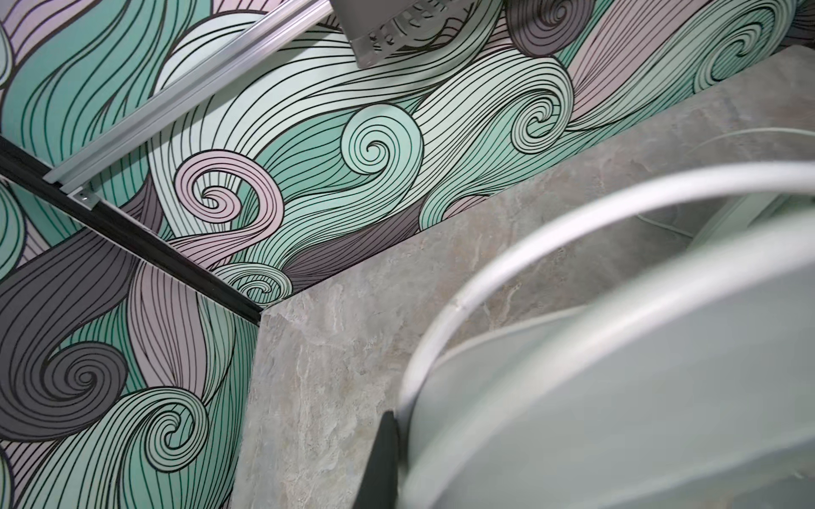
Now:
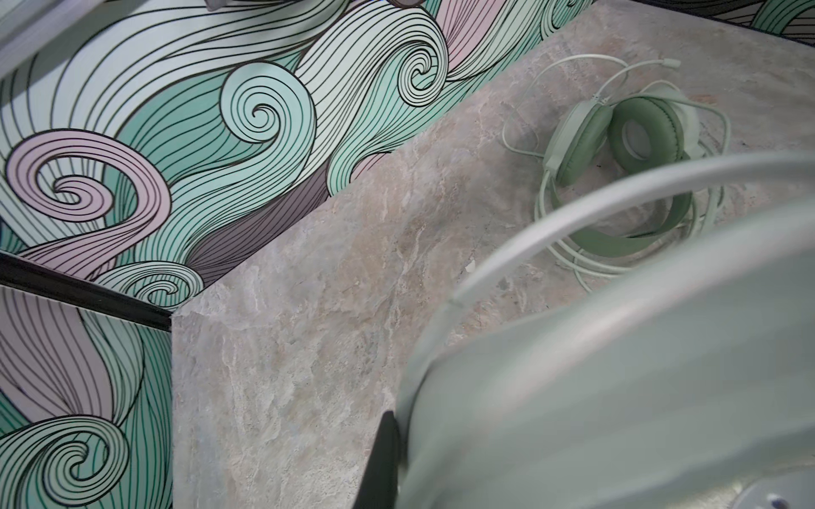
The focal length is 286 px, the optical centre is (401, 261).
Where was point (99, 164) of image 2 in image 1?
[238, 179]
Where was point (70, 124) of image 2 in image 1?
[225, 146]
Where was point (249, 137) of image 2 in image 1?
[359, 169]
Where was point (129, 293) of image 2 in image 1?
[234, 286]
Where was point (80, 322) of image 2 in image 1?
[195, 305]
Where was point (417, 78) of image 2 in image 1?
[533, 125]
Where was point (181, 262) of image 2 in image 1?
[279, 268]
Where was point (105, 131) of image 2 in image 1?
[248, 154]
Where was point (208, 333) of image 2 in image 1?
[288, 339]
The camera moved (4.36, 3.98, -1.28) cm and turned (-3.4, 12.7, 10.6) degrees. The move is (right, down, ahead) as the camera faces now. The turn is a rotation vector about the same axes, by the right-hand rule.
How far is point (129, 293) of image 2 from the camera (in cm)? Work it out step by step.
In image 1: (234, 286)
Lens distortion: small
With the camera's turn undone = (234, 286) rotated by (3.4, -12.7, -10.6) degrees = (144, 314)
Shift in y = 314 - 293 = 21 px
Pixels from centre = 314 - 261 = 53 px
Depth = (focal length * move down - pixels from centre * move ahead) / shift = (286 * 3.98 - 53 * (-1.28)) / 21 = (1138.28 - (-67.84)) / 21 = 1206.12 / 21 = 57.4 cm
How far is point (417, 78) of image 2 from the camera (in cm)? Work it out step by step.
In image 1: (533, 125)
Lens distortion: small, but non-square pixels can throw off triangulation
Estimated depth ~ 55.6 cm
